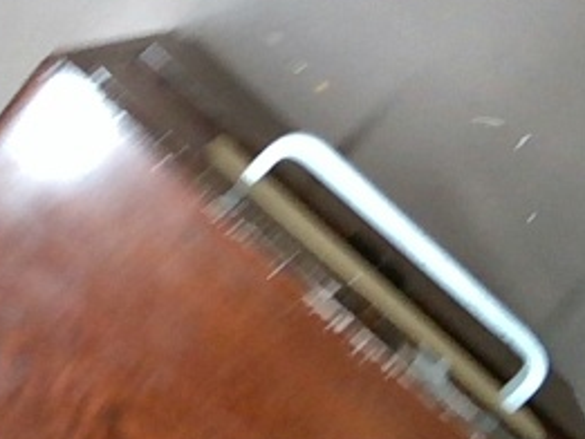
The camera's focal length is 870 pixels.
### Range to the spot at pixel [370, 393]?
355 millimetres

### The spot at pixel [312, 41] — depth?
527 millimetres

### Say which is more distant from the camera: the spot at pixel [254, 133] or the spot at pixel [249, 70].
the spot at pixel [249, 70]

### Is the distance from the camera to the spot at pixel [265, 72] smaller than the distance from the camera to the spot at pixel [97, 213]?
no

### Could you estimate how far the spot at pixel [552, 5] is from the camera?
510 millimetres

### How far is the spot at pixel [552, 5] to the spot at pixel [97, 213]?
306 millimetres

